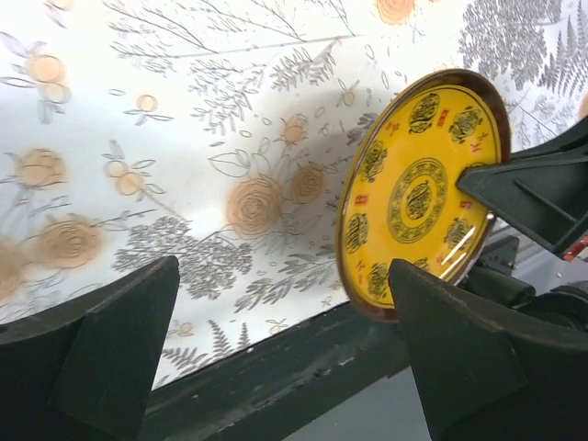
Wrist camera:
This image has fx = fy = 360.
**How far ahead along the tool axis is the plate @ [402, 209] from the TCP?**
Still 2.6in.

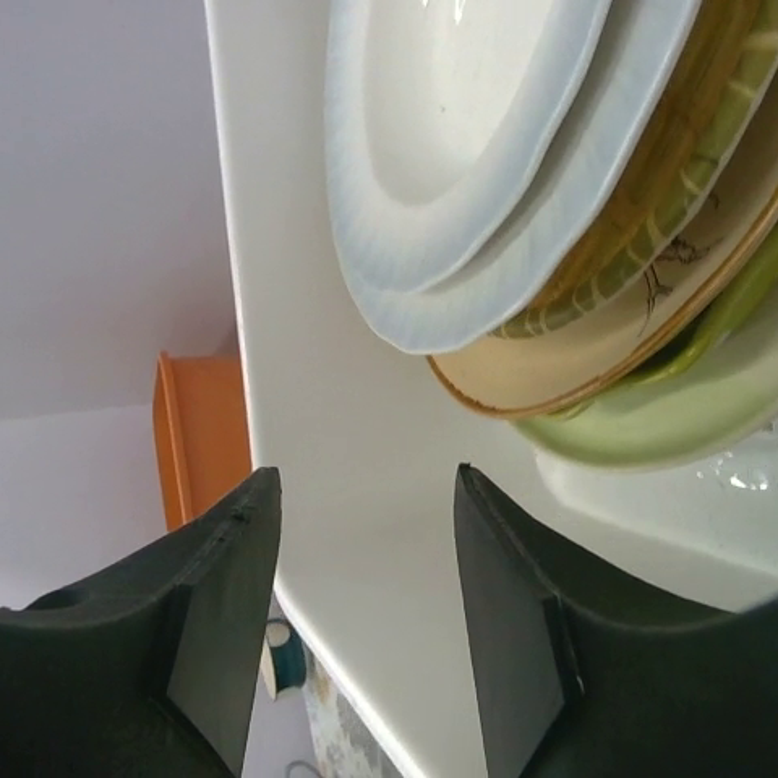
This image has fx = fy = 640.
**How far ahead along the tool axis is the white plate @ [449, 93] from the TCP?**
Still 5.0in.

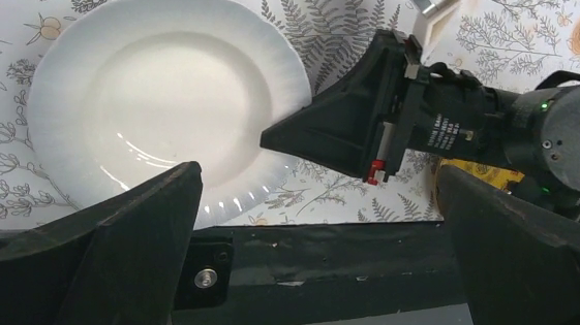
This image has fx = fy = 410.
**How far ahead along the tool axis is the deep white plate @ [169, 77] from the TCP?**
Still 5.1in.

